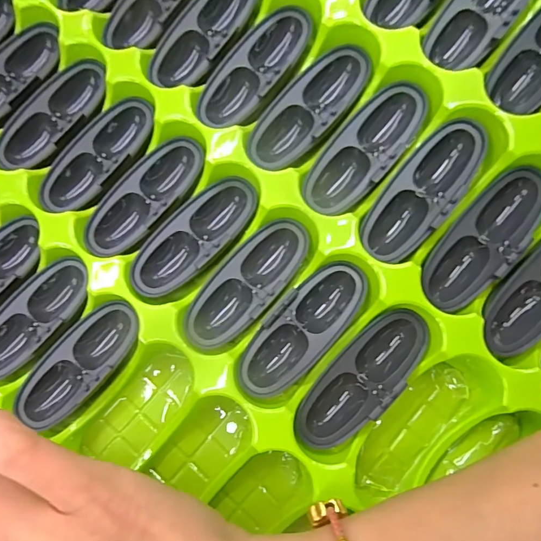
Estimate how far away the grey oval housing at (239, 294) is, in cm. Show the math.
Edge pixels: (302, 226), (190, 345)
True size ≈ 7.0 cm
Apparent size = sqrt((302 - 190)^2 + (345 - 226)^2) = 163 px
Focal length ≈ 420 px
Depth = focal length * true size / apparent size = 420 * 7.0 / 163 = 18.0 cm
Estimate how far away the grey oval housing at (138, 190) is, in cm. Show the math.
Edge pixels: (89, 251), (198, 143)
True size ≈ 7.0 cm
Apparent size = sqrt((198 - 89)^2 + (251 - 143)^2) = 153 px
Depth = focal length * true size / apparent size = 420 * 7.0 / 153 = 19.2 cm
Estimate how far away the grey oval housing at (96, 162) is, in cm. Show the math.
Edge pixels: (149, 103), (46, 210)
True size ≈ 6.9 cm
Apparent size = sqrt((149 - 46)^2 + (210 - 103)^2) = 149 px
Depth = focal length * true size / apparent size = 420 * 6.9 / 149 = 19.4 cm
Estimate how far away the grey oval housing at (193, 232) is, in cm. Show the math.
Edge pixels: (135, 293), (251, 185)
True size ≈ 7.0 cm
Apparent size = sqrt((251 - 135)^2 + (293 - 185)^2) = 158 px
Depth = focal length * true size / apparent size = 420 * 7.0 / 158 = 18.6 cm
